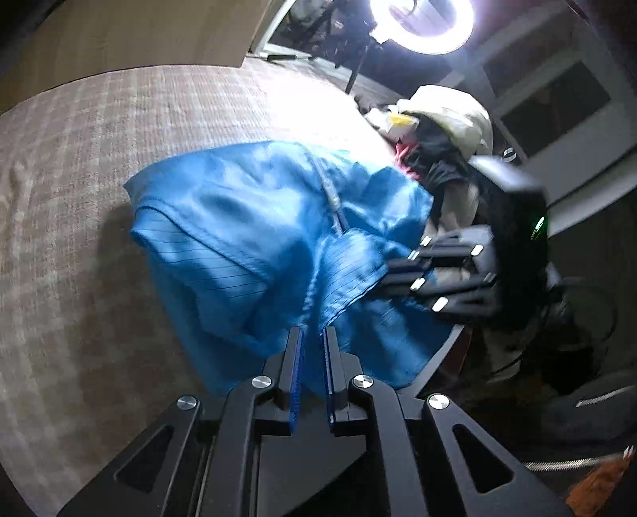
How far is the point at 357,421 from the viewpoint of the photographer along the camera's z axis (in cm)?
6.4

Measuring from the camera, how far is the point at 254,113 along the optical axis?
0.298 m

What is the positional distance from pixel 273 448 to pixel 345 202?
9.42 inches

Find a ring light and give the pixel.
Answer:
(421, 20)

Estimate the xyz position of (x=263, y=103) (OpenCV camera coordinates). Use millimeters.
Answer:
(-83, -259, 317)

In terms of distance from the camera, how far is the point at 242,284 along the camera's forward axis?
0.427 feet

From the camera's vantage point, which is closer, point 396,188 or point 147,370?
point 147,370

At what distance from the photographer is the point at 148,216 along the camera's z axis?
11.9cm

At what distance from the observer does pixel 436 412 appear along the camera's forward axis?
0.058 meters

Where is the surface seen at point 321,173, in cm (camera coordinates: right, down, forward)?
(0.5, -9.1, 22.6)

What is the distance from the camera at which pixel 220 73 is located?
0.966ft

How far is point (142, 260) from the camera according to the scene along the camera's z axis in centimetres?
16.1

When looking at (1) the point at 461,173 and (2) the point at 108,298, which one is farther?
(1) the point at 461,173

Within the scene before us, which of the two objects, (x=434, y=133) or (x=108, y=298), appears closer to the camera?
(x=108, y=298)

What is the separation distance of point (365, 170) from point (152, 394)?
0.300m

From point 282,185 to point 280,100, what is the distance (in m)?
0.260

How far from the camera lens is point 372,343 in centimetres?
18.0

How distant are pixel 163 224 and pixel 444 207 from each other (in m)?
0.453
